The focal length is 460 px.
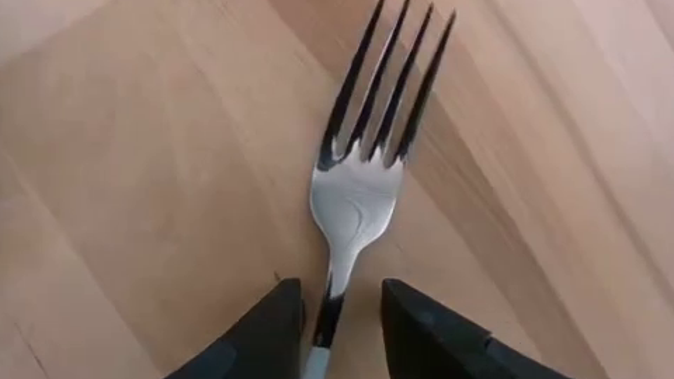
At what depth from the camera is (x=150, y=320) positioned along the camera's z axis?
0.11m

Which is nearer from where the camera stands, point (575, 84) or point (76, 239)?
point (76, 239)

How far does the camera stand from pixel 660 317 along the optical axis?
13.6 centimetres

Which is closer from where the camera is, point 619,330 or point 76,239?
point 76,239

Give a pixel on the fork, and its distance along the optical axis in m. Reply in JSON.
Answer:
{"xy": [369, 173], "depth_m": 0.116}

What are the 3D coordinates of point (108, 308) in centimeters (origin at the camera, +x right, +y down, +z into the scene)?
(-5.7, 2.9, 10.7)

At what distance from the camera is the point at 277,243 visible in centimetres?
11.6

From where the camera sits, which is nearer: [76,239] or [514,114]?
[76,239]

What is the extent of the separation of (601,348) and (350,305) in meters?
0.07

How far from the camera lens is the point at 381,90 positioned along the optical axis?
0.398 feet

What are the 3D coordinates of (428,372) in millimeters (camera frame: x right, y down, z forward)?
(15, 31, 76)

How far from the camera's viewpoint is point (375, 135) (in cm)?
11.8

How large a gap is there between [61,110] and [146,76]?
0.02 m

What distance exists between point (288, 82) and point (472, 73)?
0.165ft

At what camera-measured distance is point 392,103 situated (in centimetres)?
11.8

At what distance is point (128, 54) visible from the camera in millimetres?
110

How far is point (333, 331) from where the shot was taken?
0.371 ft

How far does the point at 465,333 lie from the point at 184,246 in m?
0.07
